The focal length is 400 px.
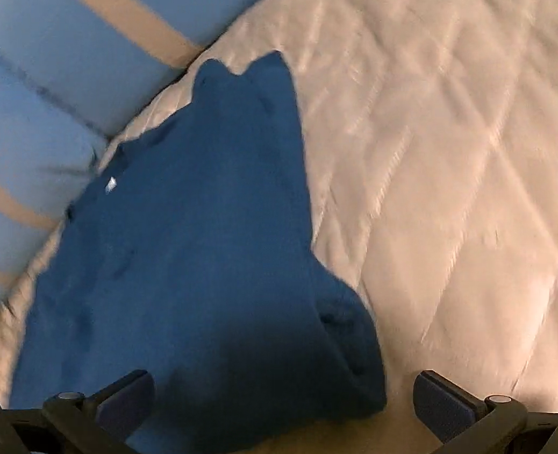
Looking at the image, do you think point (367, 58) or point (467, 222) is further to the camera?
point (367, 58)

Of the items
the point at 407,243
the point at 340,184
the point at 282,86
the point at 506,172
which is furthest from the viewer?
the point at 282,86

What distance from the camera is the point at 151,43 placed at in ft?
1.375

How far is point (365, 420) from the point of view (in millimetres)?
154

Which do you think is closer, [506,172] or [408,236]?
[506,172]

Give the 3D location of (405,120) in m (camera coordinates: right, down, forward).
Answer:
(0.066, -0.058, 0.202)

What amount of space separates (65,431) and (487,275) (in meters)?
0.151

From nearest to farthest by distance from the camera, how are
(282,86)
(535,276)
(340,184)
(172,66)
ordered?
(535,276)
(340,184)
(282,86)
(172,66)

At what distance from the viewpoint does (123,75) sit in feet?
1.467

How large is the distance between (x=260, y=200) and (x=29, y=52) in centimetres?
42.6

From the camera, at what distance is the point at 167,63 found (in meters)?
0.444

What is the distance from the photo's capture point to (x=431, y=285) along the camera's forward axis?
0.159 metres

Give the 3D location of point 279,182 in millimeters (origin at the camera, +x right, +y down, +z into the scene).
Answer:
(0, -26, 228)

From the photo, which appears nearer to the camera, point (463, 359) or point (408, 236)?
point (463, 359)

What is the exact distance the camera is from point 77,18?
1.273ft

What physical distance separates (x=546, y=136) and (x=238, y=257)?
0.165 m

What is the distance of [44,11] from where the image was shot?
37.9cm

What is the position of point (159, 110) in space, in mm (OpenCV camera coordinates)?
(-146, -146, 467)

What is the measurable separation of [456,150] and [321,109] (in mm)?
109

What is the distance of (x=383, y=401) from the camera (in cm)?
14.8

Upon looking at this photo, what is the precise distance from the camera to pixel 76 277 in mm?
396

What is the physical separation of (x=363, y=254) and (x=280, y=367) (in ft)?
0.216

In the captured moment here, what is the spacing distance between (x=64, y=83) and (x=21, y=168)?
16.0cm
